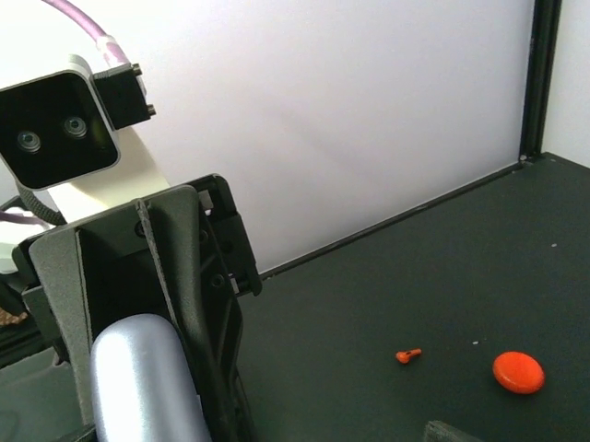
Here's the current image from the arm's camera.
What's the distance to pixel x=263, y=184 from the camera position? 72.0 cm
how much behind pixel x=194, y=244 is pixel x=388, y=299 48.7 cm
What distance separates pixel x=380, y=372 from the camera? 54.0 cm
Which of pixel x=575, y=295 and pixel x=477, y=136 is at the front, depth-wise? pixel x=575, y=295
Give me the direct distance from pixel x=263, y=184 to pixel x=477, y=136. 45.8 cm
